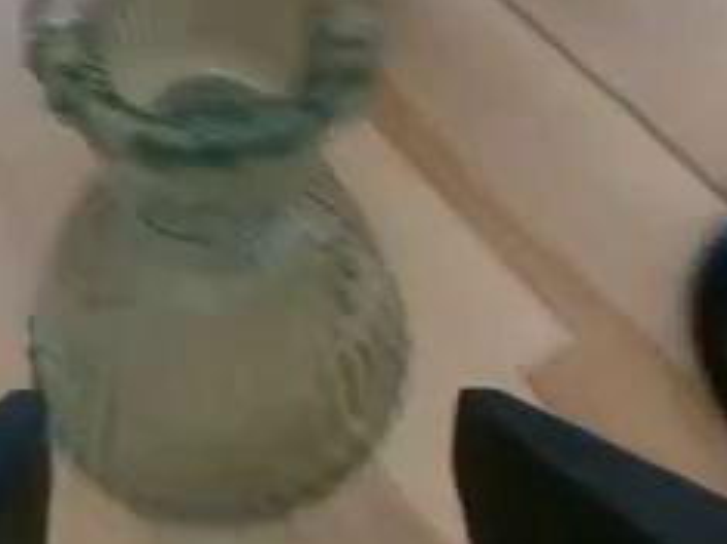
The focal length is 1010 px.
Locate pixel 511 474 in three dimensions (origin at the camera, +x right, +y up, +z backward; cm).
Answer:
(1.3, -1.9, -9.7)

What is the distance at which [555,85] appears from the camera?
0.746 feet

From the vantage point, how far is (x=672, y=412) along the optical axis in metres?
0.194

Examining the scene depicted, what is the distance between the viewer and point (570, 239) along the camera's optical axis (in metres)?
0.209

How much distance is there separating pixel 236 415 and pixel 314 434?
22 millimetres

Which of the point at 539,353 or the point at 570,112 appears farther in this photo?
the point at 570,112

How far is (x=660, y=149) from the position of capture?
22.2cm

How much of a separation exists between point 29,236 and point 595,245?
0.113 metres

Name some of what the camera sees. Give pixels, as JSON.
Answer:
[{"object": "ribbed clear-grey candle stick holder", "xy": [202, 251]}]

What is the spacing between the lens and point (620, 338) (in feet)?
0.657

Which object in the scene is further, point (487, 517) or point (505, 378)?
point (505, 378)

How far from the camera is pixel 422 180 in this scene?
0.213m

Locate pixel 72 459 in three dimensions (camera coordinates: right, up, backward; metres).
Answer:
(-0.053, -0.034, -0.177)

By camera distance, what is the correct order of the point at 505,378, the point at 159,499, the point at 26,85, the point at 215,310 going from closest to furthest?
the point at 215,310
the point at 159,499
the point at 505,378
the point at 26,85

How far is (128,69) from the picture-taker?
11.0 centimetres

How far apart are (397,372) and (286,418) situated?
0.033 m

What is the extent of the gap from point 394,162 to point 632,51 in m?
0.061

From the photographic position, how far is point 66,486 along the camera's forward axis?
175mm
